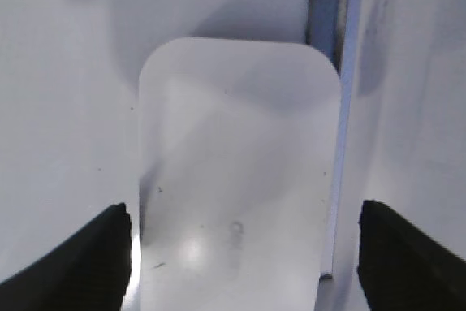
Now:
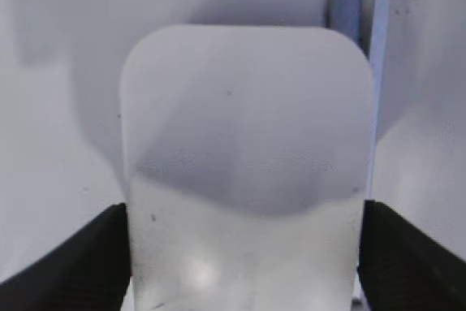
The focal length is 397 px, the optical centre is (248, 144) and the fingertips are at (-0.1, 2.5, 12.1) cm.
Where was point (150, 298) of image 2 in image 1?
[153, 258]
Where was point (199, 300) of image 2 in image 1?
[194, 261]
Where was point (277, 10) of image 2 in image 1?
[266, 26]
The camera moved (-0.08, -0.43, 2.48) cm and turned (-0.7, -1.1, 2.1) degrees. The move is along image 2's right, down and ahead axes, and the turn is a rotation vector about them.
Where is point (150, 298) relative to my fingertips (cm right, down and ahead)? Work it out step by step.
Match in image 1: (153, 258)
Lens distortion: small
Corrected for the turn = (153, 258) rotated by (0.7, 1.1, -2.1) degrees = (165, 256)
Disparity in y = 256 - 298 = -42 px
Pixels from centre = 256 - 144 = 112 px
Depth = (focal length * move down - pixels from centre * move ahead) / disparity = (397 * (-0.43) - 112 * 2.48) / (-42) = (-170.71 - 277.76) / (-42) = -448.47 / (-42) = 10.7 cm
Right of the camera = (x - centre x) * depth / focal length = (150 - 248) * 10.7 / 397 = -2.6 cm
Down from the camera = (y - centre y) * depth / focal length = (298 - 144) * 10.7 / 397 = 4.2 cm
From the fingertips = (right, down, depth) - fingertips = (-2.6, 4.2, 10.7) - (-0.1, 2.5, 12.1) = (-2.5, 1.7, -1.4) cm
Between the fingers? maybe
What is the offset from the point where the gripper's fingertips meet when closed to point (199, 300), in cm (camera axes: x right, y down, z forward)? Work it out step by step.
Match in image 1: (194, 261)
Lens distortion: small
Corrected for the turn = (194, 261) rotated by (0.7, 1.1, -2.1) degrees = (206, 257)
Disparity in y = 257 - 300 = -43 px
Pixels from centre = 257 - 144 = 113 px
Depth = (focal length * move down - pixels from centre * move ahead) / disparity = (397 * (-0.43) - 113 * 2.48) / (-43) = (-170.71 - 280.24) / (-43) = -450.95 / (-43) = 10.5 cm
Right of the camera = (x - centre x) * depth / focal length = (199 - 248) * 10.5 / 397 = -1.3 cm
Down from the camera = (y - centre y) * depth / focal length = (300 - 144) * 10.5 / 397 = 4.1 cm
From the fingertips = (right, down, depth) - fingertips = (-1.3, 4.1, 10.5) - (-0.1, 2.5, 12.1) = (-1.2, 1.6, -1.6) cm
Between the fingers? yes
